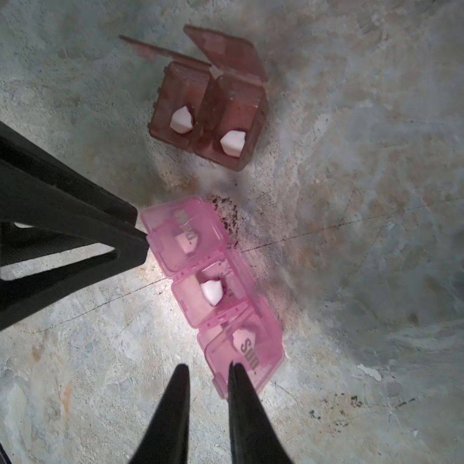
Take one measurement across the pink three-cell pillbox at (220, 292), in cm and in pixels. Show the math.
True size: about 4.5 cm
Opposite edges: (182, 310), (252, 277)
Apparent size = sqrt((252 - 182)^2 + (310 - 277)^2) = 77 px
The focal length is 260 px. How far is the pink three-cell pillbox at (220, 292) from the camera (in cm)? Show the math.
Depth = focal length * true size / apparent size = 260 * 4.5 / 77 = 15.2 cm
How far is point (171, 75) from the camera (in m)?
0.141
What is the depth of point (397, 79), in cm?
12.4
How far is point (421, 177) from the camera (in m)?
0.123
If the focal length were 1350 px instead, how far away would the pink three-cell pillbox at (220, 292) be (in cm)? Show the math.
Depth = focal length * true size / apparent size = 1350 * 4.5 / 77 = 78.9 cm
